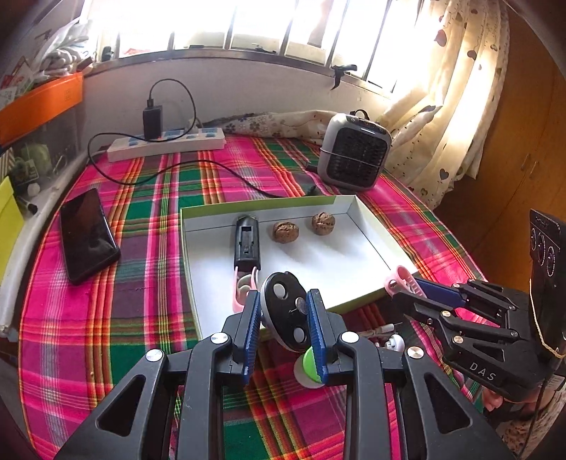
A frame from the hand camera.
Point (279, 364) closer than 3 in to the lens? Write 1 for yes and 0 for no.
0
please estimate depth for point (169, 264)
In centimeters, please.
Depth: 20.2 cm.
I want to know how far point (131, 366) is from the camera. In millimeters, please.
I'd say 125 mm.
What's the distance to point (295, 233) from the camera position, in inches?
Maybe 9.6 in.
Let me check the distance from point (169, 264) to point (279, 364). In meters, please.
Roughly 0.145 m.
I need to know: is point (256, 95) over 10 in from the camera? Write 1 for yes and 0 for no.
1
